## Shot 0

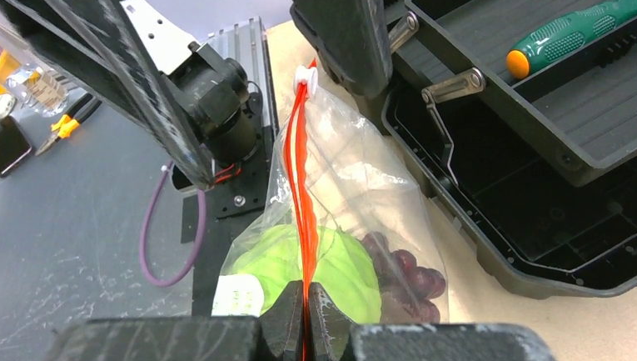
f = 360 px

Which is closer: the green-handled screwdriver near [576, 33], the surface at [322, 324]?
surface at [322, 324]
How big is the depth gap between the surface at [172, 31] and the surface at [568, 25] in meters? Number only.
0.163
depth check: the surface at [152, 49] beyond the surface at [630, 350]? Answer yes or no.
yes
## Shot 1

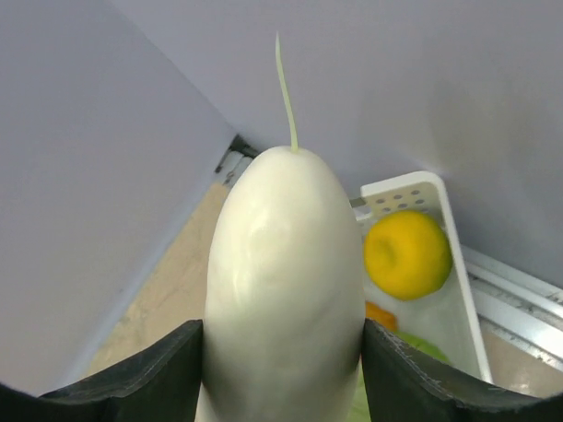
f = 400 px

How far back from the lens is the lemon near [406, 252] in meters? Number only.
0.313
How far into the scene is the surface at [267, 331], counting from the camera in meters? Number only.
0.112
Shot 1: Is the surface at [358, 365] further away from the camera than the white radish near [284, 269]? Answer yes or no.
yes
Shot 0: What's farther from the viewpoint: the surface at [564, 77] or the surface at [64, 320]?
surface at [64, 320]
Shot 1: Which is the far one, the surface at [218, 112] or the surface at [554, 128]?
surface at [218, 112]
